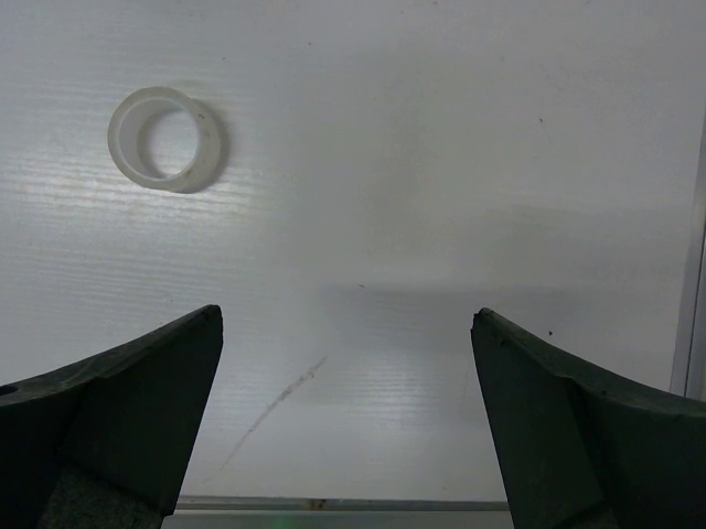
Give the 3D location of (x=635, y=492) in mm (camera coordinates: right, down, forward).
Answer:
(39, 33, 61)

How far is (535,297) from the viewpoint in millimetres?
246

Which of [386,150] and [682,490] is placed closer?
[682,490]

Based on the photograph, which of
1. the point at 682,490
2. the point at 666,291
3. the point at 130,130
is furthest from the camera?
the point at 666,291

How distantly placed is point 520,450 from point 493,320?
0.123 feet

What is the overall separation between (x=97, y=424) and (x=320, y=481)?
200mm

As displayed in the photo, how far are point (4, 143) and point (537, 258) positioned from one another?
0.29m

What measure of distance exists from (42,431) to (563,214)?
245 mm

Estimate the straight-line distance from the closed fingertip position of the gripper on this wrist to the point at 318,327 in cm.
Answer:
9.8

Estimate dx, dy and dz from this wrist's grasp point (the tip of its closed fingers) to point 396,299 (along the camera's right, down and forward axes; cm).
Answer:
(2.5, 0.2, 9.4)

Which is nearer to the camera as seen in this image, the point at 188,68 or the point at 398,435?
the point at 188,68

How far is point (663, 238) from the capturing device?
246mm

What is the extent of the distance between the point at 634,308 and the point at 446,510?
0.17 m

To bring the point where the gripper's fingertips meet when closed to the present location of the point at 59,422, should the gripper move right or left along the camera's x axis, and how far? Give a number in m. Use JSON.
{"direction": "left", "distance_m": 0.044}

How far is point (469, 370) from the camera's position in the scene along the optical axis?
0.25 meters

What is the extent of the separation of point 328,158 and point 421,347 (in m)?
0.12

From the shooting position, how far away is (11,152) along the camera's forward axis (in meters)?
0.23

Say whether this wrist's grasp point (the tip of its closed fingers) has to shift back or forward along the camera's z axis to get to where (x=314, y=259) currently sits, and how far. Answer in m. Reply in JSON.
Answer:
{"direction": "forward", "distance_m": 0.090}

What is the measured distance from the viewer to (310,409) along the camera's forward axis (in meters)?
0.25

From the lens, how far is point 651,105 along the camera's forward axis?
0.780ft

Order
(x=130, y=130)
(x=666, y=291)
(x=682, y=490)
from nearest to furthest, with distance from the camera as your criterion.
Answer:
(x=682, y=490)
(x=130, y=130)
(x=666, y=291)

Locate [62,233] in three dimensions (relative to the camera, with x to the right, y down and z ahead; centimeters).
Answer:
(-16.3, -1.5, 23.2)

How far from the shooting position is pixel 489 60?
0.23 m

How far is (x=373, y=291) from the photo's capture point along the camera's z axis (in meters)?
0.24

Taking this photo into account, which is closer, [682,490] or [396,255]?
[682,490]

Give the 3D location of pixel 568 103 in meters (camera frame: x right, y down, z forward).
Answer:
(0.113, -0.087, 0.236)

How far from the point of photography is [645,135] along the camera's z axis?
23.9 cm
